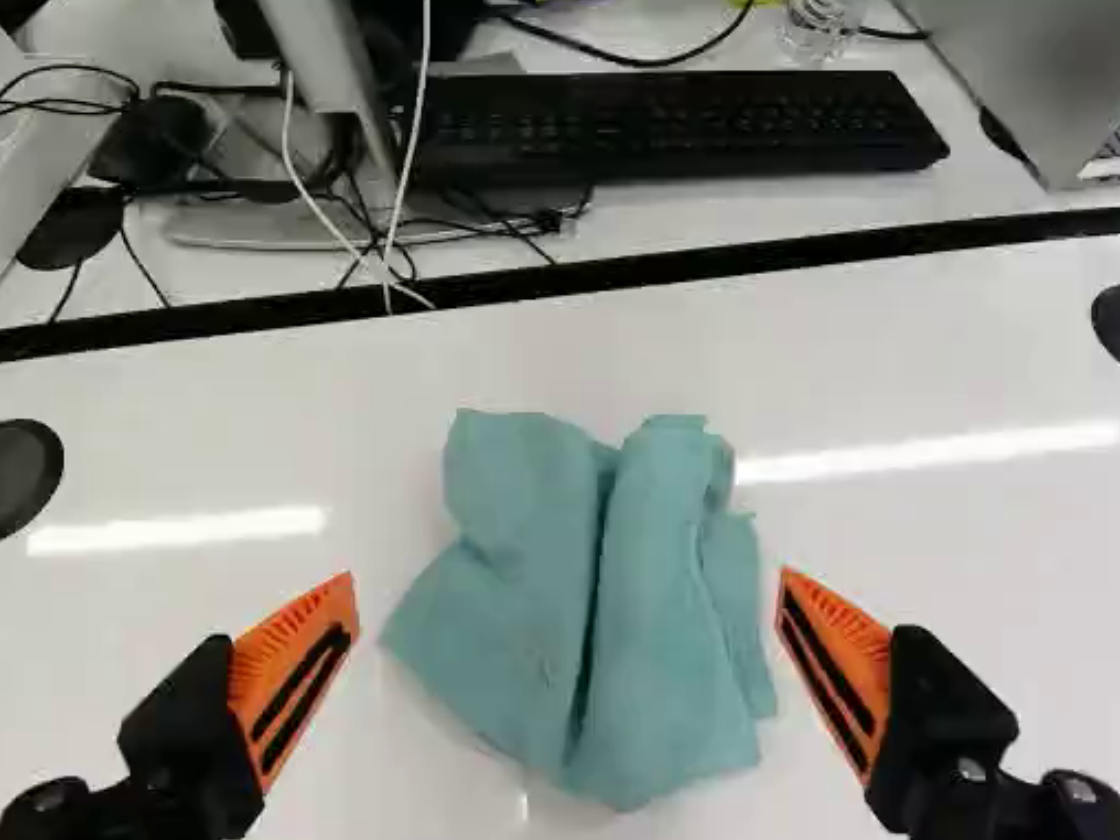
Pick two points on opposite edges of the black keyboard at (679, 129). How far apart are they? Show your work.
Actual size: about 41.7 cm
Edge pixels: (423, 135), (932, 125)
Apparent size = sqrt((932 - 423)^2 + (135 - 125)^2) = 509 px
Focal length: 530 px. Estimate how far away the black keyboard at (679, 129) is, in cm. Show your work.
Distance from the camera = focal length * actual size / apparent size = 530 * 41.7 / 509 = 43.4 cm
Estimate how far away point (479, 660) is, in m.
0.278
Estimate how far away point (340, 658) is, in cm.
17.1
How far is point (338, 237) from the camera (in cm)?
39.5
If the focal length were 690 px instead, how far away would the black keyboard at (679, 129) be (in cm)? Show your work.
Distance from the camera = focal length * actual size / apparent size = 690 * 41.7 / 509 = 56.5 cm
